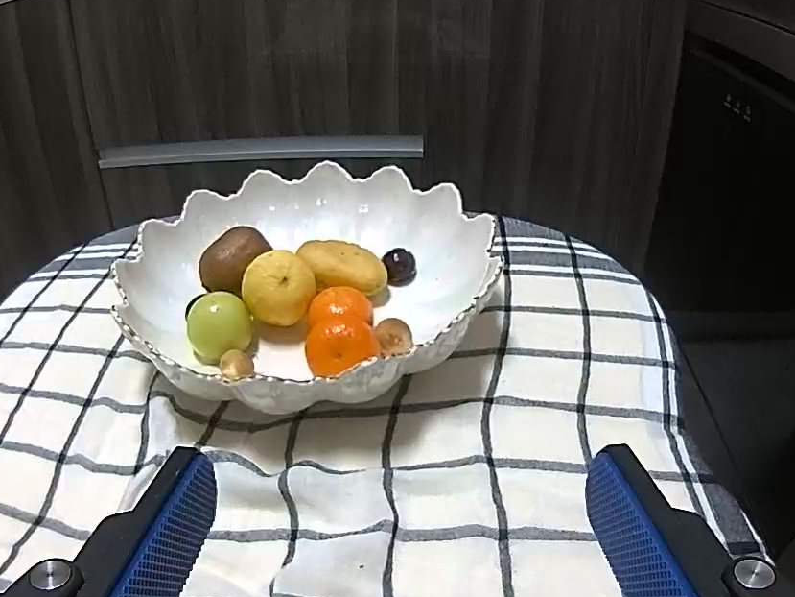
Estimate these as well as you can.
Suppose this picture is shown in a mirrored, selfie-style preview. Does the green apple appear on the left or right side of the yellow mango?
Right.
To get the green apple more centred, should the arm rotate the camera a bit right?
No.
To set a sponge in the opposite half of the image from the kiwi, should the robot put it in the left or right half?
Right.
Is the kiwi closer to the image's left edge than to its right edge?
Yes.
